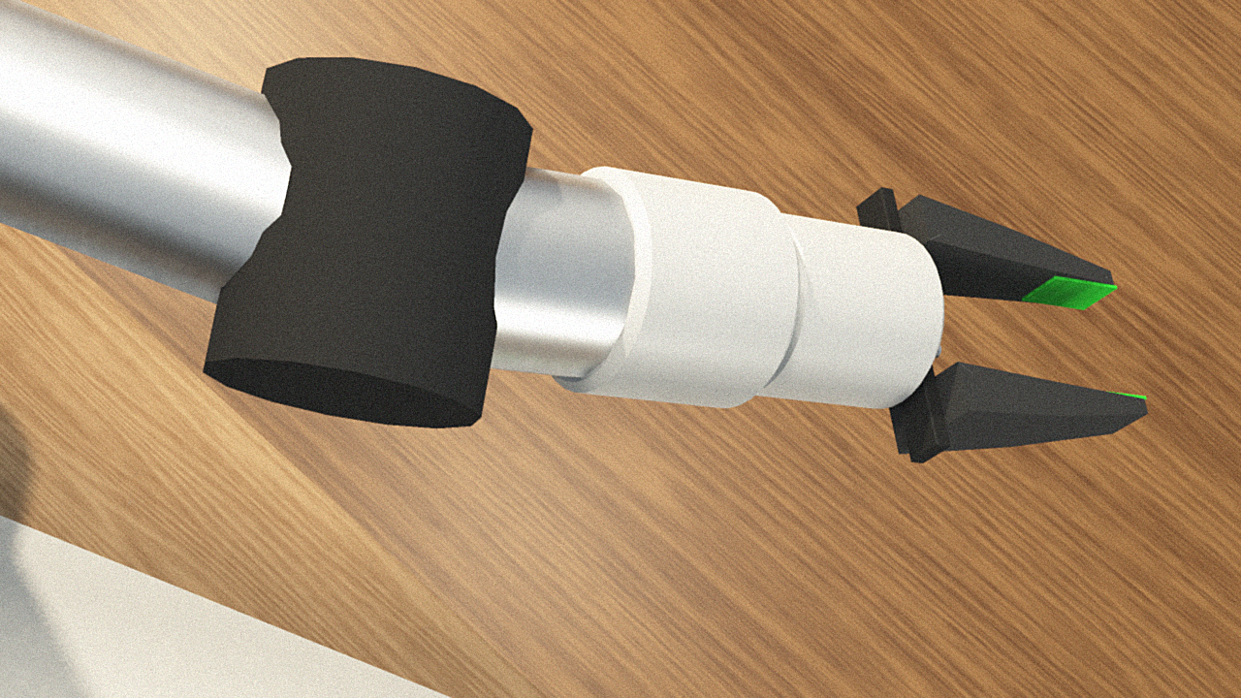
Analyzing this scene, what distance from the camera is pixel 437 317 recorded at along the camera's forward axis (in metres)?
0.60

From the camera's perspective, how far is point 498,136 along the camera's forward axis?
24.29 inches

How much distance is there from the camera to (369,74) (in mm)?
602

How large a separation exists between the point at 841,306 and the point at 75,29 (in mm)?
240

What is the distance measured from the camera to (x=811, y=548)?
1776 mm

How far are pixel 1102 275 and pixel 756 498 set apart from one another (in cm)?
101.1

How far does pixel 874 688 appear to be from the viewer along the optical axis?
5.752 feet

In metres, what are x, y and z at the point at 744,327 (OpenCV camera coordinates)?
(0.037, -0.006, 0.661)

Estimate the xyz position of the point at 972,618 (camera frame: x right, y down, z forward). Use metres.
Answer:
(0.278, 0.212, 1.766)

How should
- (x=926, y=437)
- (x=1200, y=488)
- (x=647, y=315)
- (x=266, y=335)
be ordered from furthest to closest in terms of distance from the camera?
1. (x=1200, y=488)
2. (x=926, y=437)
3. (x=647, y=315)
4. (x=266, y=335)

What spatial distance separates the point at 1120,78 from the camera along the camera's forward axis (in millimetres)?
1863

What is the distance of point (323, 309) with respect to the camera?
1.931 feet

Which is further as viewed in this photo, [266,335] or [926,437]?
[926,437]

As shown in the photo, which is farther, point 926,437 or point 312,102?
point 926,437

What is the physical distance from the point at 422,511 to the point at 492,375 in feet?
0.40

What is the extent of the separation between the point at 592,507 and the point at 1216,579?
498 millimetres

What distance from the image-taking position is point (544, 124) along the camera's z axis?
1.85 meters

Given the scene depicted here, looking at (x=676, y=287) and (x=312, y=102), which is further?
(x=676, y=287)

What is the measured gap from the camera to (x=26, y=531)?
101.8 centimetres

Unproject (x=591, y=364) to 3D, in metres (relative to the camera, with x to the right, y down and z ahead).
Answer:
(-0.008, 0.005, 0.655)

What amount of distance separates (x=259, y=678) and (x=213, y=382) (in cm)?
81.7

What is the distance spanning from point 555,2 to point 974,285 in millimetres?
1145

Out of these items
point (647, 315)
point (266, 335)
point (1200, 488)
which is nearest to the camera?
point (266, 335)
